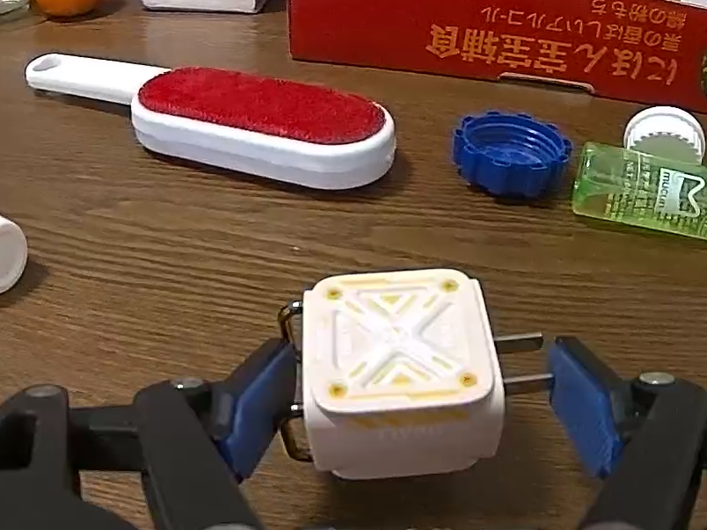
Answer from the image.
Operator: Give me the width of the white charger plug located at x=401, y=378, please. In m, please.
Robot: 0.04 metres wide.
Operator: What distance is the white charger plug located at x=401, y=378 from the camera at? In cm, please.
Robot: 13 centimetres from the camera.
